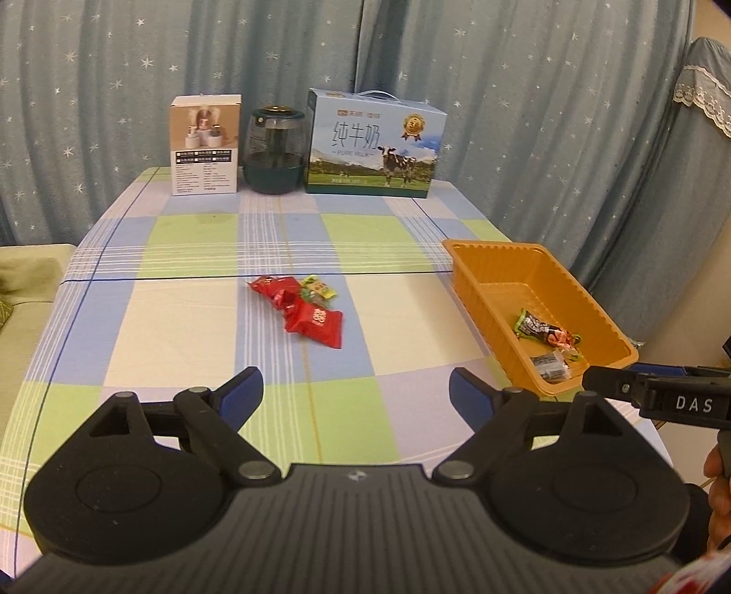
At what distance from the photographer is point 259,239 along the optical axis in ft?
1.692

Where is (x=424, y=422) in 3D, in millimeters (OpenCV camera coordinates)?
(68, 134, 319)

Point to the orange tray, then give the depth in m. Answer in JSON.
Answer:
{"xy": [494, 256], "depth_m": 0.504}

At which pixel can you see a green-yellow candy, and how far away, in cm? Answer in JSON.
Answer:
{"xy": [320, 288], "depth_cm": 43.5}

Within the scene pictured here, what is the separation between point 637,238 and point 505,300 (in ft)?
3.425

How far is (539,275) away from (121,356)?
618 mm

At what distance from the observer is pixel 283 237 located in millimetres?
531

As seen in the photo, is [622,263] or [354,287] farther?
[622,263]

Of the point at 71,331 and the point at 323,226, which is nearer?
the point at 71,331

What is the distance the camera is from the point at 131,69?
0.554 meters

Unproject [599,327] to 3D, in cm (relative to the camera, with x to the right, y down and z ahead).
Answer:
(35.5, 5.7, 40.3)

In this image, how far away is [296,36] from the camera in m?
0.647

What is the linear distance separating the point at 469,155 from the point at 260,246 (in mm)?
724

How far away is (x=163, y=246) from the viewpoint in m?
0.462

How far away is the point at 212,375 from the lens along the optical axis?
31.9cm

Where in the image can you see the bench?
[30, 327]

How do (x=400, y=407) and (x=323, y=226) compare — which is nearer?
(x=400, y=407)

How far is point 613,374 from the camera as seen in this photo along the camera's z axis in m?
0.175

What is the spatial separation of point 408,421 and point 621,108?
1.274 m

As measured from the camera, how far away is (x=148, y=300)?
1.232ft
